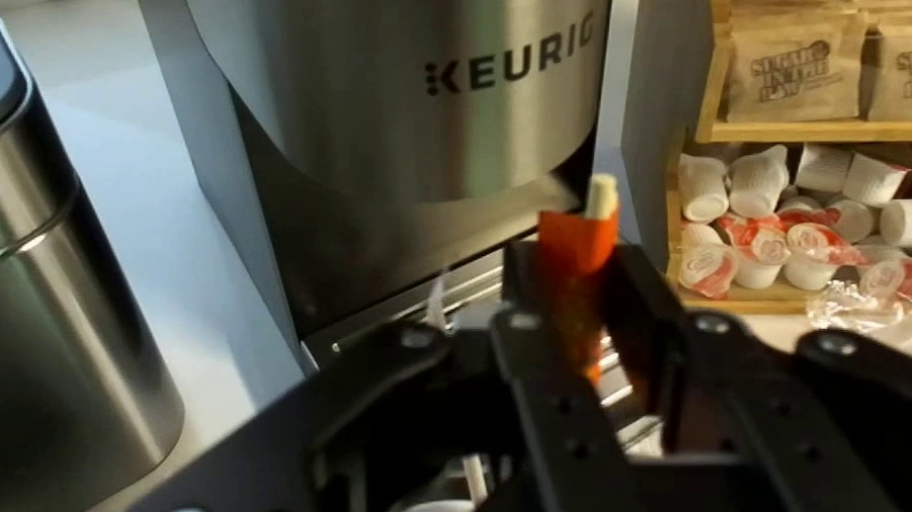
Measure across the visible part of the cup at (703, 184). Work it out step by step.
Physical size ≈ 4.1 cm
Opposite edges: (701, 157), (706, 222)
Apparent size = √((706 − 701)² + (222 − 157)²) = 65 px
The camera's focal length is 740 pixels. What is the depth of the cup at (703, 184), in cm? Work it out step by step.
Distance from the camera = focal length × physical size ÷ apparent size = 740 × 4.1 ÷ 65 = 46.7 cm
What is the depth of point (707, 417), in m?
0.109
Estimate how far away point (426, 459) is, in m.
0.121
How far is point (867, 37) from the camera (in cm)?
35.1
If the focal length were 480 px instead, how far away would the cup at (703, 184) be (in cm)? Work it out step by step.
Distance from the camera = focal length × physical size ÷ apparent size = 480 × 4.1 ÷ 65 = 30.3 cm
